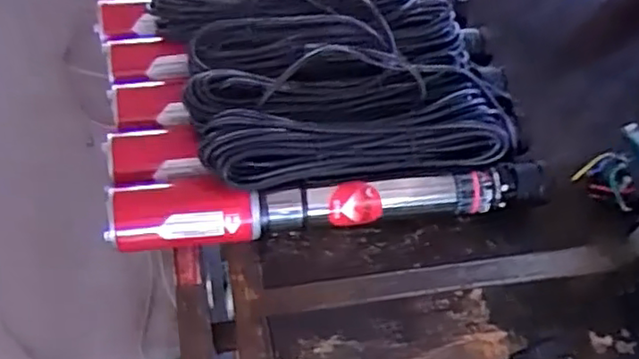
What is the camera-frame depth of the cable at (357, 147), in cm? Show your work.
Edge pixels: (199, 149), (518, 145)
Real size across the view ≈ 36.7 cm
Size in the image = √((518 - 199)² + (149 - 145)²) = 319 px
Focal length ≈ 640 px
Distance from the camera = focal length · real size / size in the image = 640 · 36.7 / 319 = 73.6 cm
